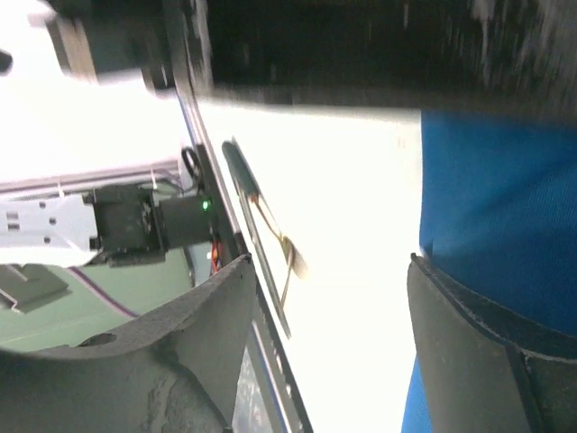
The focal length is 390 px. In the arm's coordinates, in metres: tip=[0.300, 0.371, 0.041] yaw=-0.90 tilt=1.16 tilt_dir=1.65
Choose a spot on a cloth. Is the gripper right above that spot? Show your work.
Cloth: pixel (569, 214)
Going straight down, the gripper lands at: (394, 246)
Error right in the picture: about 0.068 m
Error up in the picture: about 0.036 m
Picture right, in the arm's axes = (cos(yaw), sin(yaw)) = (cos(-0.90), sin(-0.90)) = (0.622, -0.783)
Picture up, in the arm's axes = (-sin(yaw), cos(yaw)) = (0.783, 0.622)
Move = error right * picture right + error up * picture up = 0.068 * (0.622, -0.783) + 0.036 * (0.783, 0.622) = (0.070, -0.031) m
New position = tip + move = (0.300, 0.371) + (0.070, -0.031) = (0.370, 0.340) m
Distance to move = sqrt(0.070^2 + (-0.031)^2) = 0.077 m
Lined up (within 0.02 m)? 0.077 >= 0.02, so no
